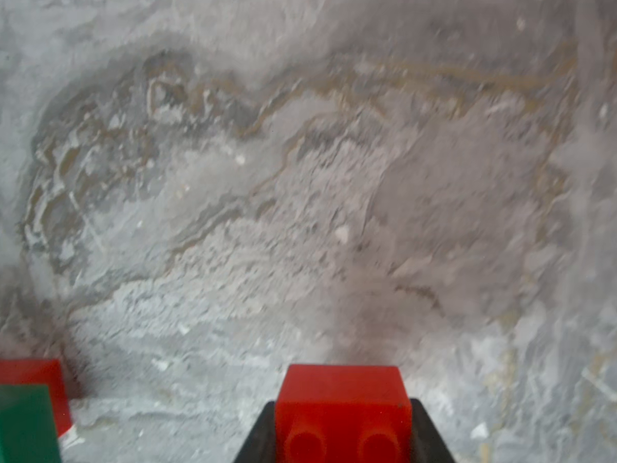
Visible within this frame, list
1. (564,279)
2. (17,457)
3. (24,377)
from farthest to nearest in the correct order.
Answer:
(24,377)
(17,457)
(564,279)

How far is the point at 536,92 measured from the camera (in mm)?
105

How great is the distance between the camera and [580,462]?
0.119 metres

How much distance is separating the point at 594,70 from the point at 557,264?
0.060 m

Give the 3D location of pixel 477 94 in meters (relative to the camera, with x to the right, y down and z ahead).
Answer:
(0.057, -0.043, 0.110)

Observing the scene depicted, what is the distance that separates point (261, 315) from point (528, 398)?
0.347 feet

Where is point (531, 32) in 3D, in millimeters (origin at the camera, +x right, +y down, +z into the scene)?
(73, -60, 103)

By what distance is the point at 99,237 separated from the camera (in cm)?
15.6

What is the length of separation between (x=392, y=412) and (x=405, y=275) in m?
0.054

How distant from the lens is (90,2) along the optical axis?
0.141 m

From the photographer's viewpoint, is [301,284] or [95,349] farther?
[95,349]

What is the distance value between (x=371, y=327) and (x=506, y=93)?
3.59 inches

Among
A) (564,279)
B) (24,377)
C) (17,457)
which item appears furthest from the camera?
(24,377)

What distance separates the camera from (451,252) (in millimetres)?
120

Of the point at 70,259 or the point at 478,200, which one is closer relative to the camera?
the point at 478,200

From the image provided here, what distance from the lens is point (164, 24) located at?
135 mm

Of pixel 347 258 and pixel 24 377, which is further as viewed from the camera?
pixel 24 377

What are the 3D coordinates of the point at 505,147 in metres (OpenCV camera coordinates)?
(0.067, -0.027, 0.110)

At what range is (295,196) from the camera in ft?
0.432

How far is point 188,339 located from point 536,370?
137 mm

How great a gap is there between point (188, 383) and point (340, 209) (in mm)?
97

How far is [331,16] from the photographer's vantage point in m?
0.119

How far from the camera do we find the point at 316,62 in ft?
0.402
